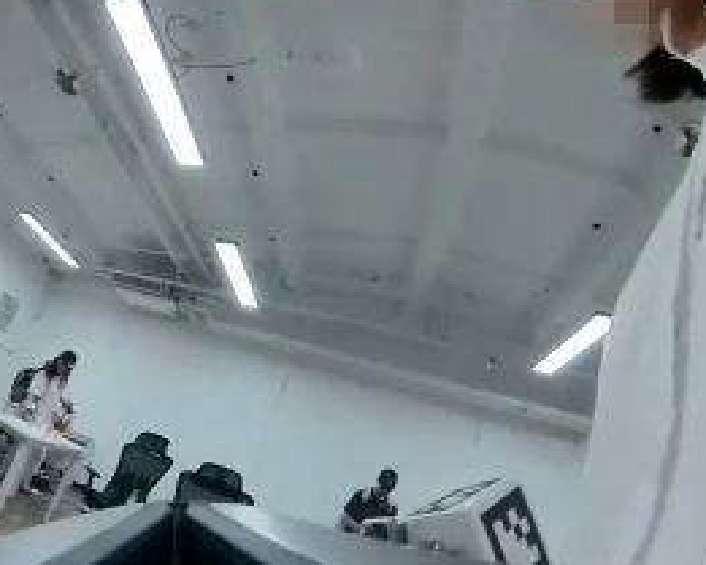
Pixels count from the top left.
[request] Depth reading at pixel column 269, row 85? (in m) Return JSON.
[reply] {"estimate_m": 2.92}
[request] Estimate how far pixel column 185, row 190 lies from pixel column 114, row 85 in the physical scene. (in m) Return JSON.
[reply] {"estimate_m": 1.43}
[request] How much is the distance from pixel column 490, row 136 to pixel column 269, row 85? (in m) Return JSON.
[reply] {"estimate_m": 1.74}
